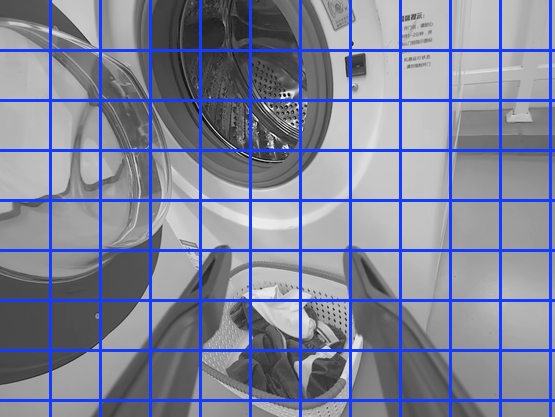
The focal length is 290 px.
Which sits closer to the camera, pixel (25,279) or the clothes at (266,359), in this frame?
That would be pixel (25,279).
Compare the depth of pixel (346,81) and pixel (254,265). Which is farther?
I think pixel (254,265).
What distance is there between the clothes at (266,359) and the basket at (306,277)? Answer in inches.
I get 6 inches.
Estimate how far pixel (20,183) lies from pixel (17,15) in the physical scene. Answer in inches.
Roughly 7 inches.
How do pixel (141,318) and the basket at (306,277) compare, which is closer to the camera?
The basket at (306,277) is nearer.
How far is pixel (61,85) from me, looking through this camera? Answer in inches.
11 inches.
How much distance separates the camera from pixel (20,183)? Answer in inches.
Close to 10 inches.
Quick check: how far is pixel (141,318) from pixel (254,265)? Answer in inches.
The distance is about 15 inches.
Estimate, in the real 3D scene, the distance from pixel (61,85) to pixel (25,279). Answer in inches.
About 8 inches apart.
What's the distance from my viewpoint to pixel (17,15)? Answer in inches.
Approximately 11 inches.
